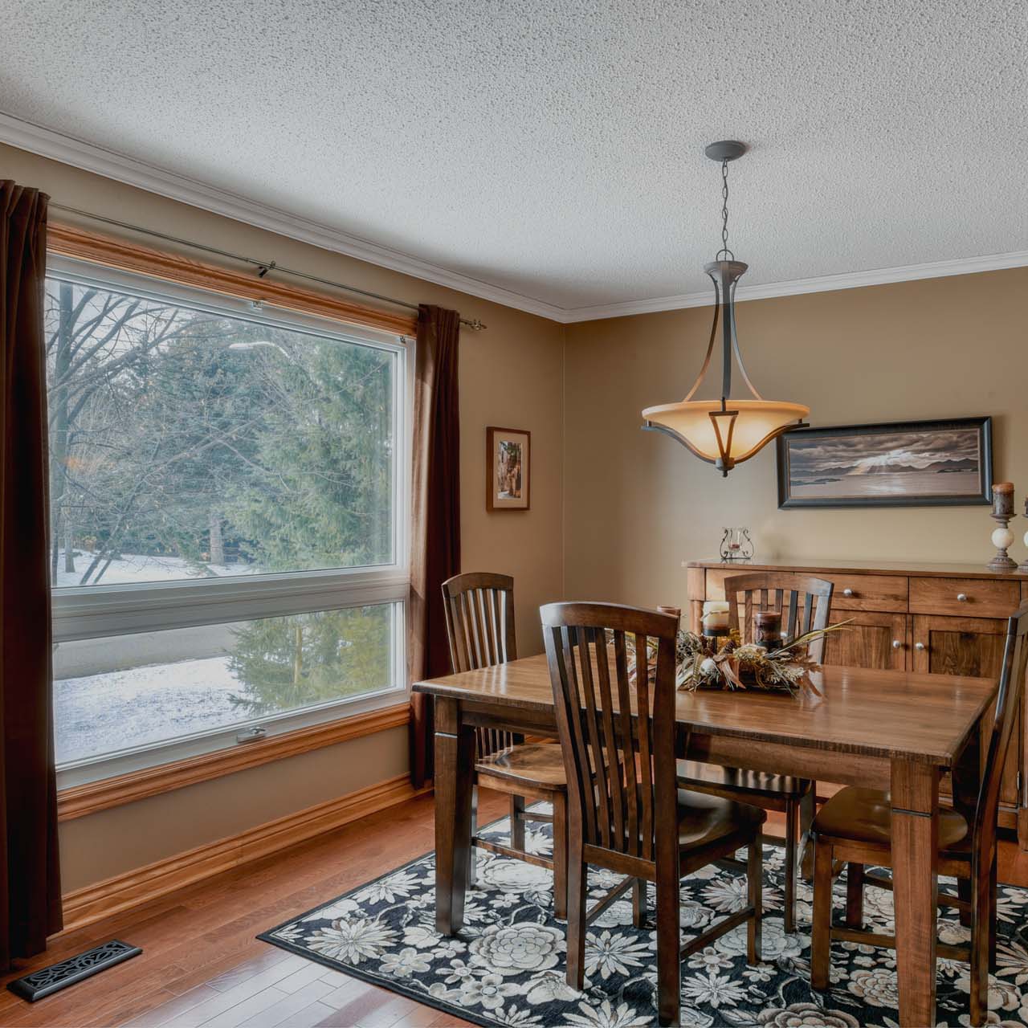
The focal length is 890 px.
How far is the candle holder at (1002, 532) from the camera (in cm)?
383.0
